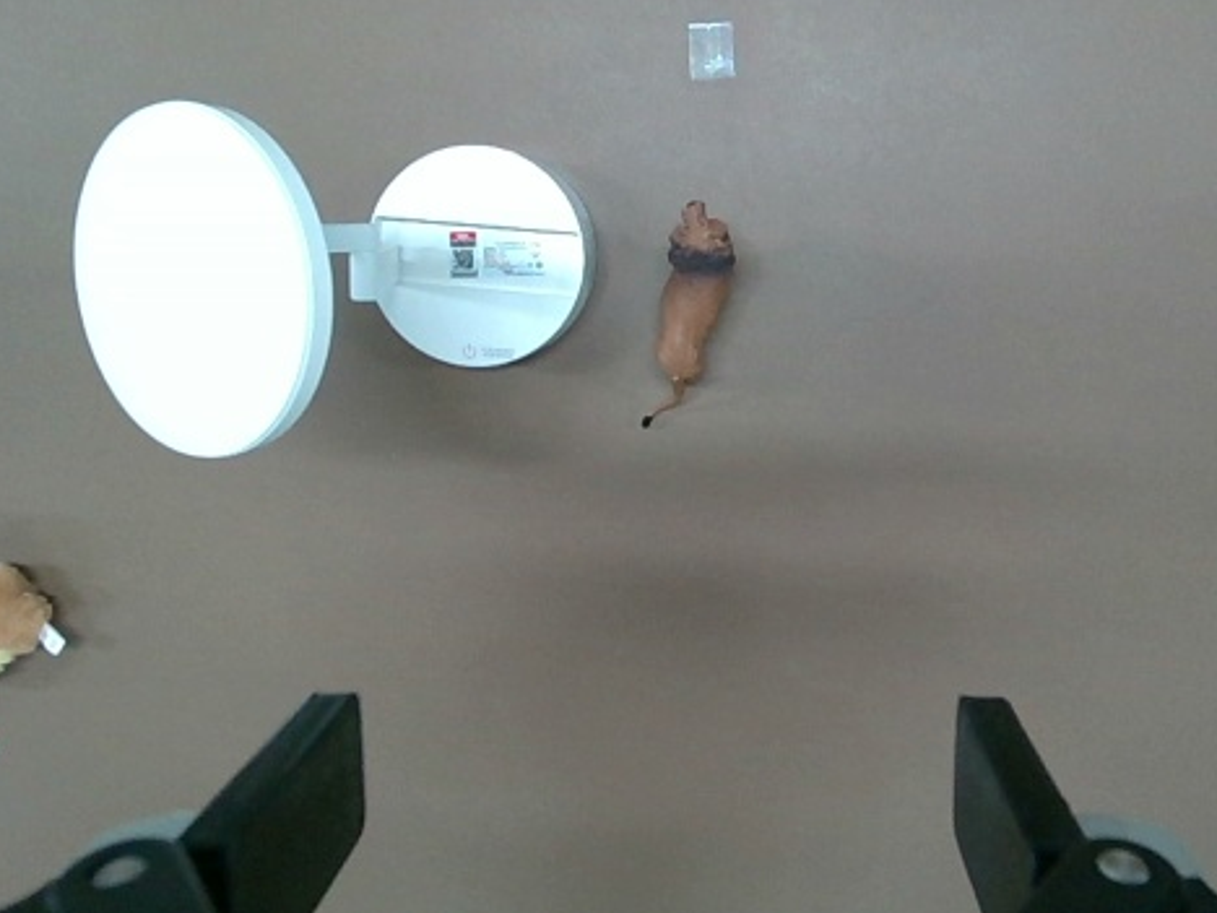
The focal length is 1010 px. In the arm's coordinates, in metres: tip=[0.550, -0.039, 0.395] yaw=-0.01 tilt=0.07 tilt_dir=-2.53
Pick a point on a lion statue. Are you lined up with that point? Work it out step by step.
Lion statue: at (693, 303)
Spot straight below the gripper: (747, 359)
Error right in the picture ≈ -0.024 m
Error up in the picture ≈ 0.037 m
Picture right, in the arm's axes = (cos(yaw), sin(yaw)) = (cos(-0.01), sin(-0.01)) = (1.000, -0.010)
Picture up, in the arm's axes = (-sin(yaw), cos(yaw)) = (0.010, 1.000)
Move = error right × picture right + error up × picture up = -0.024 × (1.000, -0.010) + 0.037 × (0.010, 1.000) = (-0.024, 0.037) m
New position = tip + move = (0.550, -0.039) + (-0.024, 0.037) = (0.526, -0.002) m
Distance to move = √((-0.024)² + 0.037²) = 0.044 m
Lined up (within 0.02 m)? 0.044 ≥ 0.02, so no
